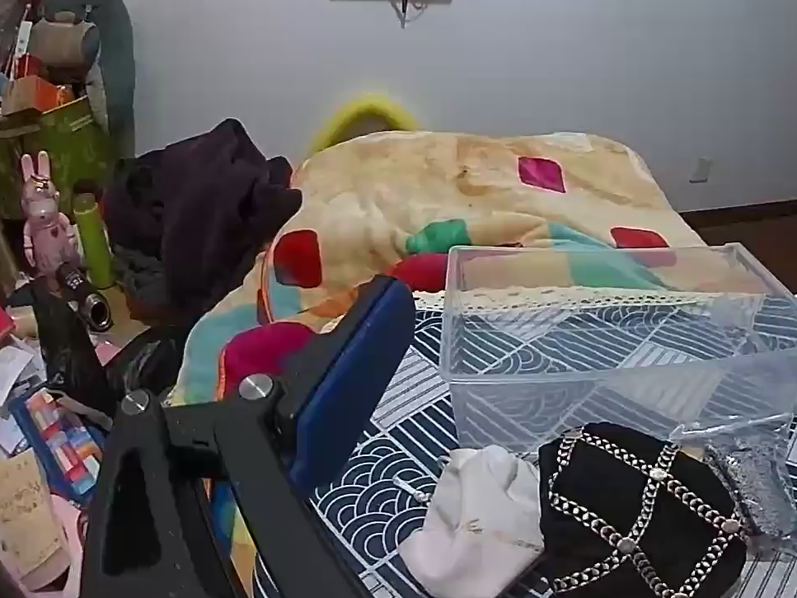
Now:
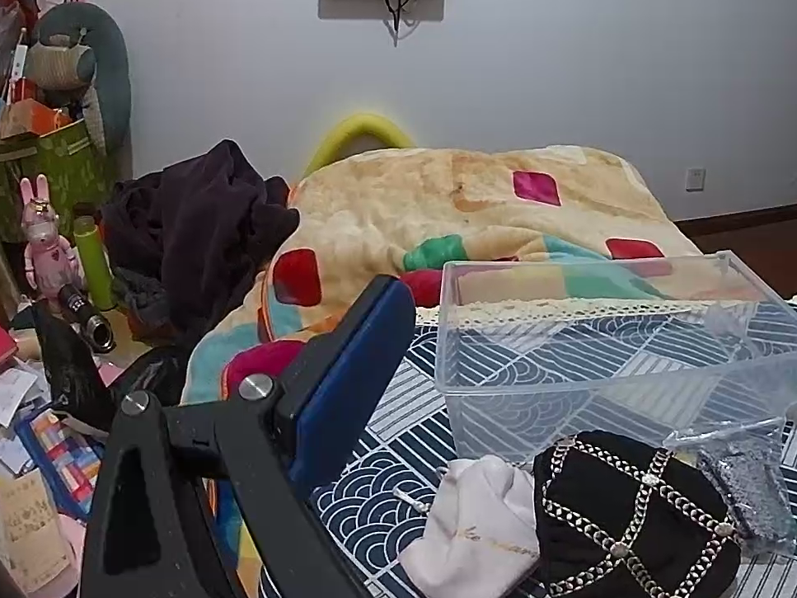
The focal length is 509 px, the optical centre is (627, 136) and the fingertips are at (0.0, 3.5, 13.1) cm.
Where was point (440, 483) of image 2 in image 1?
[442, 473]
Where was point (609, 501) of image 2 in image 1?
[616, 496]
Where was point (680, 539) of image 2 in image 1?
[686, 535]
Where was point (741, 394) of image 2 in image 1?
[747, 388]
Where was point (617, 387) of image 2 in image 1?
[622, 378]
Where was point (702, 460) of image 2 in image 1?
[709, 455]
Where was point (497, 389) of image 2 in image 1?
[500, 378]
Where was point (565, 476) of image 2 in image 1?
[572, 469]
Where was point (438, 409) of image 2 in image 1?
[441, 396]
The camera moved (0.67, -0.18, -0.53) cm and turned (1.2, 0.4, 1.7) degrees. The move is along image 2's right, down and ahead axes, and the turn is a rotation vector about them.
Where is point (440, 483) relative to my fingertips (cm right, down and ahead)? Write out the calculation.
In image 1: (442, 473)
Lens distortion: too large to triangulate
Depth ~ 21.8 cm
Right of the camera ~ -10.3 cm
Down from the camera ~ 19.1 cm
From the fingertips = (right, down, depth) - fingertips = (-10.3, 19.1, 21.8) - (0.0, 3.5, 13.1) = (-10.3, 15.6, 8.7) cm
Is that point where the fingertips would close? no
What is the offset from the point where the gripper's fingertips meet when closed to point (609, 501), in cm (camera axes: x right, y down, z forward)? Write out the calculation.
In image 1: (616, 496)
Lens distortion: too large to triangulate
Depth ~ 19.0 cm
Right of the camera ~ -0.8 cm
Down from the camera ~ 16.8 cm
From the fingertips = (right, down, depth) - fingertips = (-0.8, 16.8, 19.0) - (0.0, 3.5, 13.1) = (-0.8, 13.3, 5.9) cm
Is that point where the fingertips would close? no
